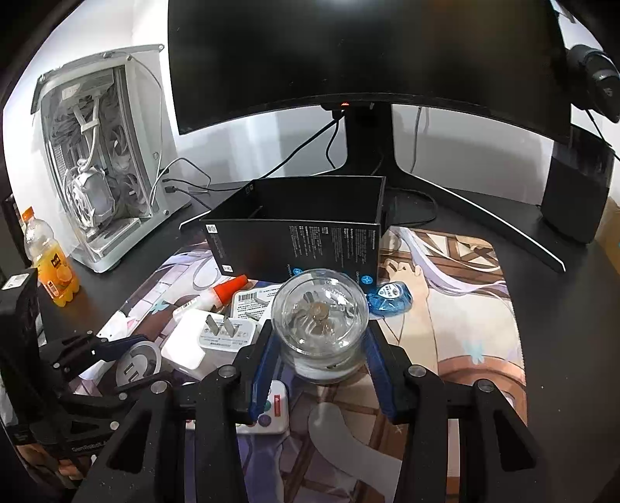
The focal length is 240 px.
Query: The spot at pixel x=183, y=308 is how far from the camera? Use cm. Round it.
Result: ~19 cm
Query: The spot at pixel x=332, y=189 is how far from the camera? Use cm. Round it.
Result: ~27 cm
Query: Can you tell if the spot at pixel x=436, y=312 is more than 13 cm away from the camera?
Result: yep
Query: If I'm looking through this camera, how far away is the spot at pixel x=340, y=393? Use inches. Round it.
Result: ~6 in
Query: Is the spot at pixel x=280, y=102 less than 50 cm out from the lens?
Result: yep
